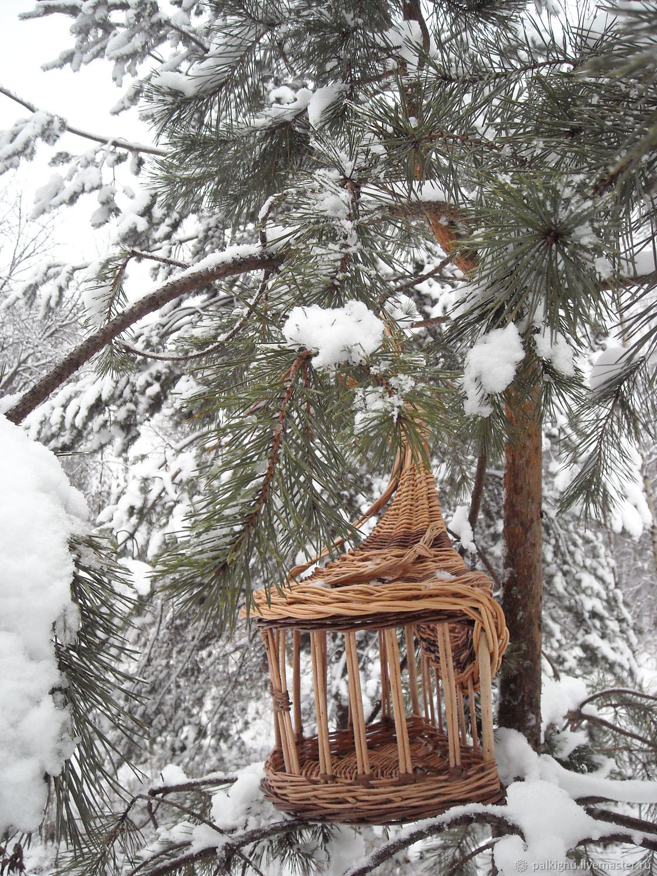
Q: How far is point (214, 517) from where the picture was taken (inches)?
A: 18.2 in.
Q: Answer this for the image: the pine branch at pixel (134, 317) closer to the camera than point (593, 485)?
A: Yes.
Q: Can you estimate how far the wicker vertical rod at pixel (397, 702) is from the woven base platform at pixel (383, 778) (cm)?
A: 7.9 cm.
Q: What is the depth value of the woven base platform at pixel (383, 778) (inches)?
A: 26.7 in.
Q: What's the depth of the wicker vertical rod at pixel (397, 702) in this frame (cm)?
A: 68.5 cm.
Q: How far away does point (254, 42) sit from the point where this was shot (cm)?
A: 97.0 cm.
